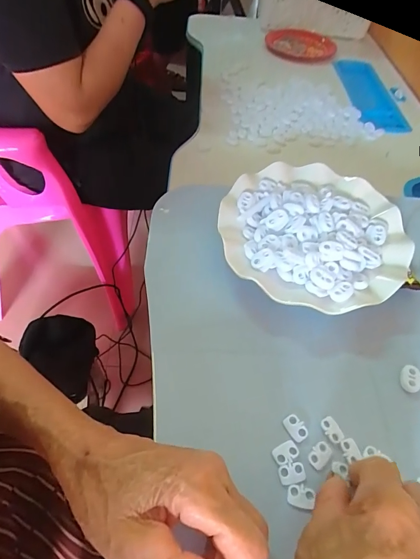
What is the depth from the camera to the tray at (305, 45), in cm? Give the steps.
Opposite edges: (264, 41), (336, 49)
Real size parallel to the image plane ≈ 15.7 cm
Apparent size = √((336 - 264)² + (49 - 41)²) = 72 px
Focal length ≈ 360 px
Depth = focal length · real size / apparent size = 360 · 15.7 / 72 = 78.5 cm
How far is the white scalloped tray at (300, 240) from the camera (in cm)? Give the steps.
Opposite edges: (222, 243), (414, 243)
Real size parallel to the image plane ≈ 18.5 cm
Apparent size = 414 - 222 = 192 px
Depth = focal length · real size / apparent size = 360 · 18.5 / 192 = 34.7 cm
